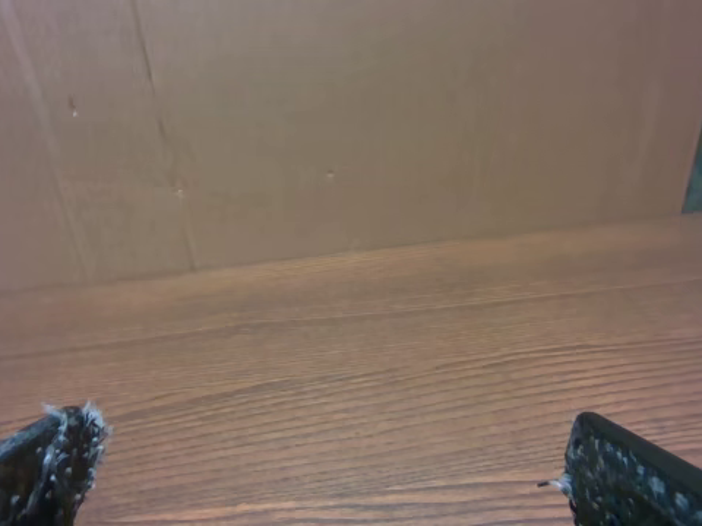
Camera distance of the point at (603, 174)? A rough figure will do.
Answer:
63 cm
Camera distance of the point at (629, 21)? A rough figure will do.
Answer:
55 cm
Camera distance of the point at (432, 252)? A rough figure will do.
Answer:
62 cm
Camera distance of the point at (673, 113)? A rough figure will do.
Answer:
60 cm
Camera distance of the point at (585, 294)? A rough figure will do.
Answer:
49 cm
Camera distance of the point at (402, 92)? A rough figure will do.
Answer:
57 cm
